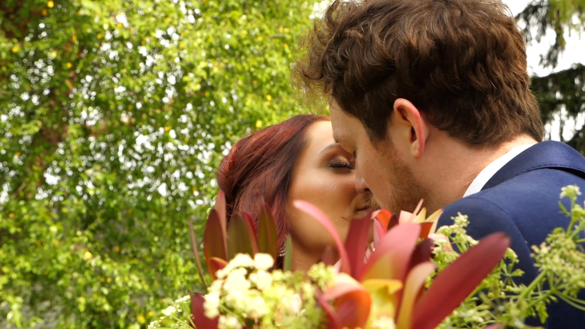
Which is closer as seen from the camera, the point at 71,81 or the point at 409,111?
the point at 409,111

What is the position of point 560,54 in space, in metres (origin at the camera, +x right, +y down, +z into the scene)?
(4.97, -2.04, 11.69)

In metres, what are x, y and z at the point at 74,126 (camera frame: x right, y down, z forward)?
(-2.21, -0.38, 6.38)

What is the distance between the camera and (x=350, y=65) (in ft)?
7.38

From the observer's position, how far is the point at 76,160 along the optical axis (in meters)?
6.32

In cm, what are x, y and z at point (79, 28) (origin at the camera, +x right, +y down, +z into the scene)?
(-221, -141, 654)

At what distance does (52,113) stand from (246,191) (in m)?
4.26

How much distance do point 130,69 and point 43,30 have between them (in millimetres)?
1338

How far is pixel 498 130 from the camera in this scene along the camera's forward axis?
2.01 m

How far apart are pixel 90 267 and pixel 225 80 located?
7.61 ft

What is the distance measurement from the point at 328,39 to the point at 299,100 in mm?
1318

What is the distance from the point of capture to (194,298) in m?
0.88

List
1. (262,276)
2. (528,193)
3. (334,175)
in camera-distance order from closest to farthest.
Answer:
(262,276) → (528,193) → (334,175)

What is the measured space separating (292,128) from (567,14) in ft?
25.4

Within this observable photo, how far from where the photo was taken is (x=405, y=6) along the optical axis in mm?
2168

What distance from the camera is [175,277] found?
6.50 meters

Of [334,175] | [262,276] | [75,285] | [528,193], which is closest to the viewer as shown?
[262,276]

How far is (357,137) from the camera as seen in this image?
225 cm

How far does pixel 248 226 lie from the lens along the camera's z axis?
0.89 meters

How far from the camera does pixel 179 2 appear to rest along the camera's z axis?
6566 millimetres

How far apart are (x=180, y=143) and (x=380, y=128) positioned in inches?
194

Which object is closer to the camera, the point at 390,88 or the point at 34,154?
the point at 390,88

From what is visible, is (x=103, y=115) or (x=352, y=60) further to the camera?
(x=103, y=115)
